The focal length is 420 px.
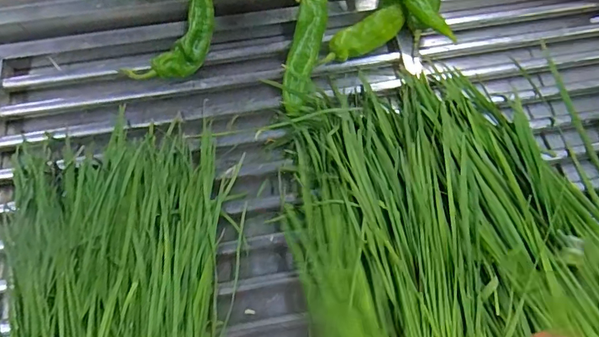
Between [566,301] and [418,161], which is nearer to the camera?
[566,301]

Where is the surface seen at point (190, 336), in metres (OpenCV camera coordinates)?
(-0.109, 0.171, 0.438)

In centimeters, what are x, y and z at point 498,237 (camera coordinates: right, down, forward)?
(20.4, 7.1, 41.7)

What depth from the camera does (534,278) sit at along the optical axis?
0.391 meters

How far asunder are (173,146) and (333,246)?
25.1cm

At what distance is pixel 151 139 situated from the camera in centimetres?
55.6

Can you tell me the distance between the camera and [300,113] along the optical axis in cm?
54.9

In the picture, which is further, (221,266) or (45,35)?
(45,35)

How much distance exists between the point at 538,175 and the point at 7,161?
0.668 m

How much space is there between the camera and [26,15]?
65.7 centimetres

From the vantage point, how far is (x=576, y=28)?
0.599 metres

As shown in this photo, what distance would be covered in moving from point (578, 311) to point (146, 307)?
424 mm

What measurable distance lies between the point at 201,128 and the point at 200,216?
12.3 cm

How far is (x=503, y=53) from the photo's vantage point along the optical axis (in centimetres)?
59.4

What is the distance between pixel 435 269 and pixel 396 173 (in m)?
0.116

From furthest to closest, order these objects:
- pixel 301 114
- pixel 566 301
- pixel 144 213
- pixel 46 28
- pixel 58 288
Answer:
pixel 46 28
pixel 301 114
pixel 144 213
pixel 58 288
pixel 566 301

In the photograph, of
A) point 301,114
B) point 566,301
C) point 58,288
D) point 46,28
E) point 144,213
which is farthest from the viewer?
point 46,28

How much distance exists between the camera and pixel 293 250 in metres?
0.462

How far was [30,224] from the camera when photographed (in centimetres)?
50.0

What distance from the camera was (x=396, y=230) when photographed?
0.427 metres

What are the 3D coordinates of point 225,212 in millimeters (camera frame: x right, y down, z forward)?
(-87, 53, 514)

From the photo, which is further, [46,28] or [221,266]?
[46,28]

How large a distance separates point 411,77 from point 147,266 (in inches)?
15.77
